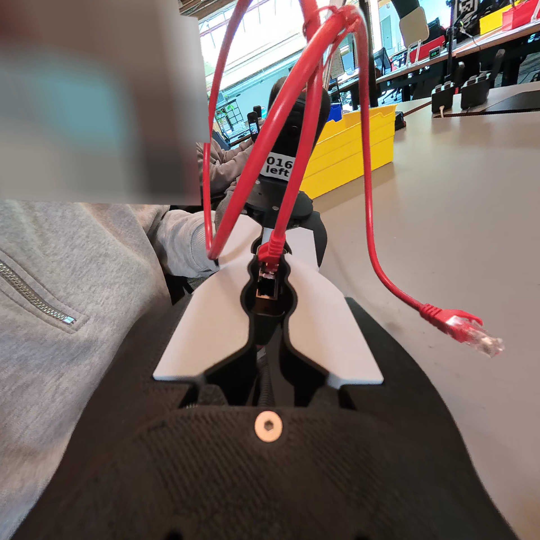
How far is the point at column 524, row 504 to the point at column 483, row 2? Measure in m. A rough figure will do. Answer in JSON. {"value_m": 3.07}
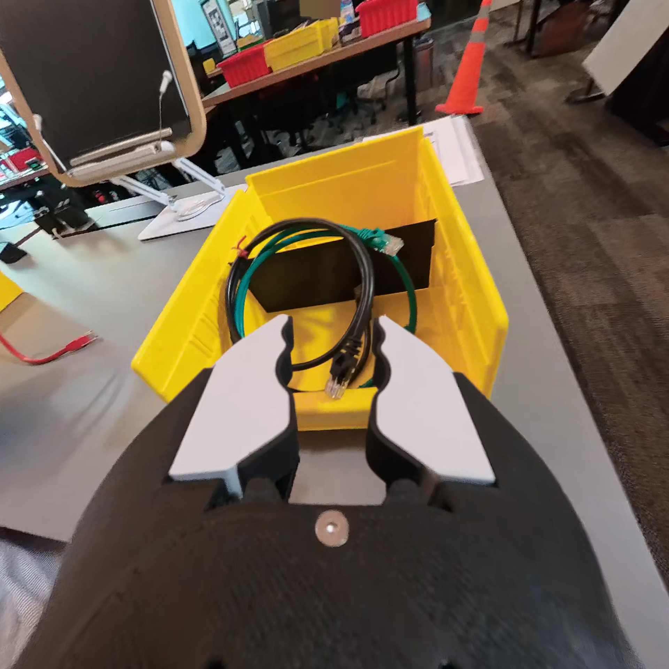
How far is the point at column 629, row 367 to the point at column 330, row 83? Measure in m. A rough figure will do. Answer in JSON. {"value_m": 1.82}
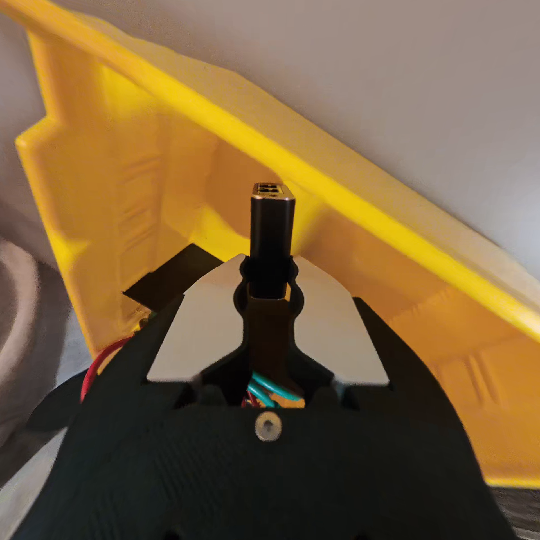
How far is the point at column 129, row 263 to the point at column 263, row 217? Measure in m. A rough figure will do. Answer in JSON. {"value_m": 0.10}
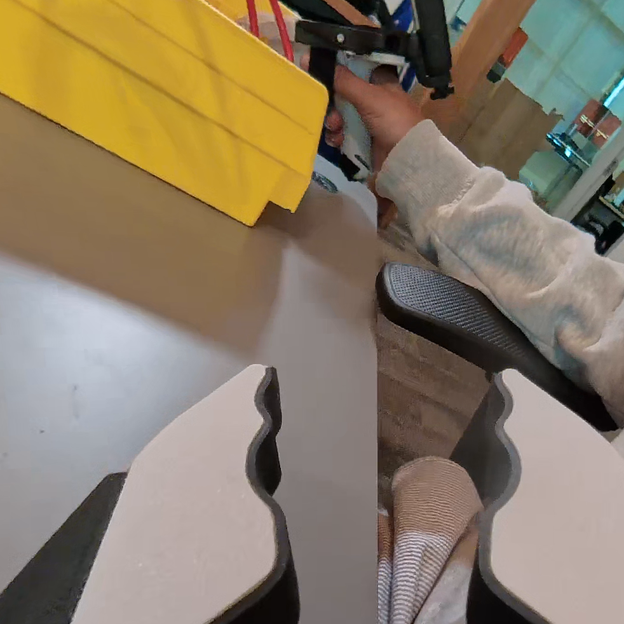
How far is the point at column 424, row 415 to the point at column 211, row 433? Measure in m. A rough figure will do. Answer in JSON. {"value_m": 1.71}
